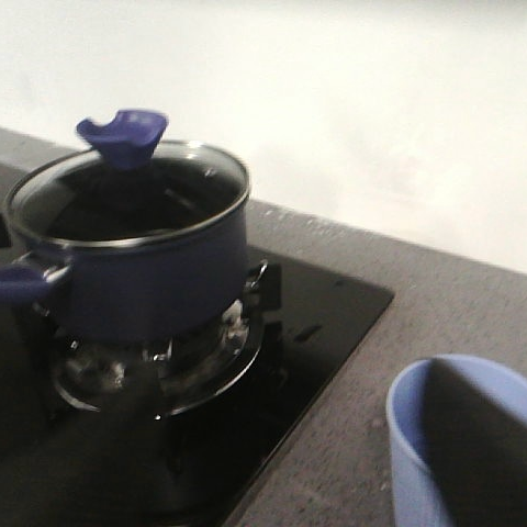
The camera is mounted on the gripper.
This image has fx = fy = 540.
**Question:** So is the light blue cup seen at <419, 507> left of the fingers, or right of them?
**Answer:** Right.

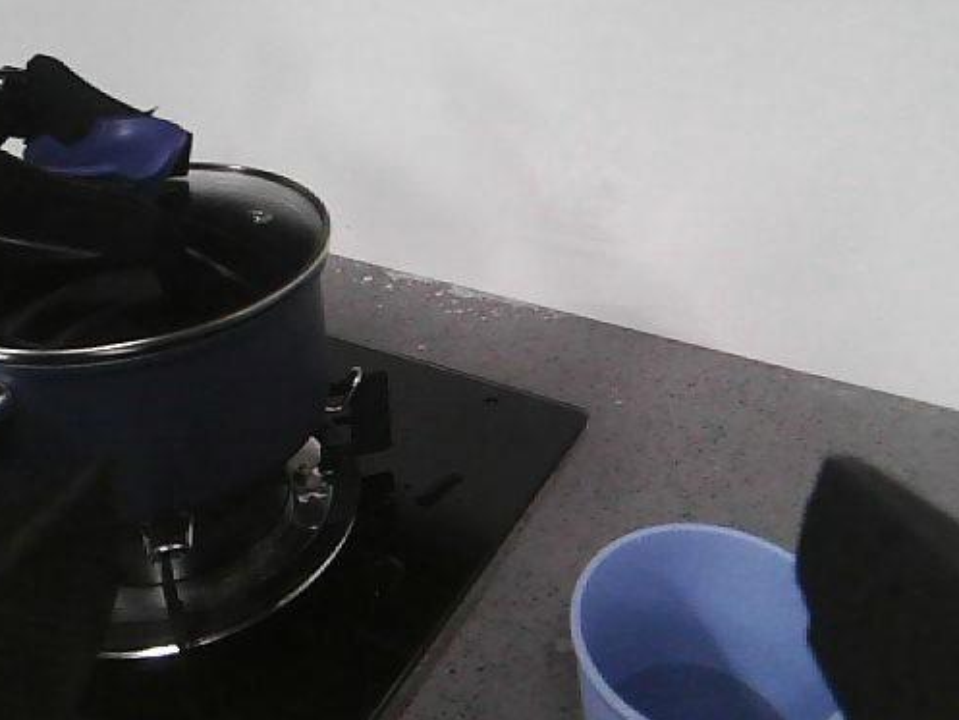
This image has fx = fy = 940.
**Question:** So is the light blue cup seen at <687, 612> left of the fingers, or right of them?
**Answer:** Right.

